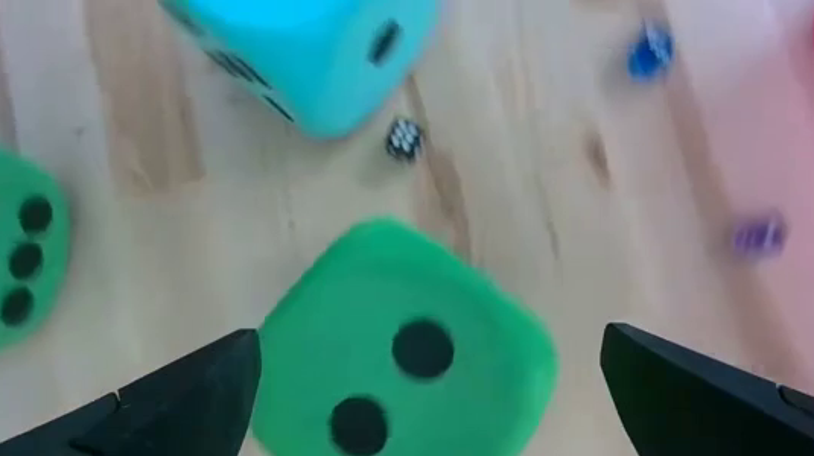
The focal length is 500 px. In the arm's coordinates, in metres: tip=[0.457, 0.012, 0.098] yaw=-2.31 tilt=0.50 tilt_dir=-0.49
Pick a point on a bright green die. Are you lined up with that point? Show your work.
Bright green die: pixel (410, 367)
Where the gripper would land: (448, 352)
Offset right in the image ~ -0.010 m
Offset up in the image ~ -0.004 m
Image right, in the arm's axes = (cos(yaw), sin(yaw)) = (cos(-2.31), sin(-2.31)) = (-0.674, -0.739)
Image up, in the arm's axes = (-sin(yaw), cos(yaw)) = (0.739, -0.674)
Move = offset right * image right + offset up * image up = -0.010 * (-0.674, -0.739) + (-0.004) * (0.739, -0.674) = (0.004, 0.010) m
Target = tip + move = (0.457, 0.012) + (0.004, 0.010) = (0.461, 0.022) m
Length of the move = sqrt(0.004**2 + 0.010**2) = 0.011 m
Lined up (within 0.02 m)? 0.011 < 0.02, so yes
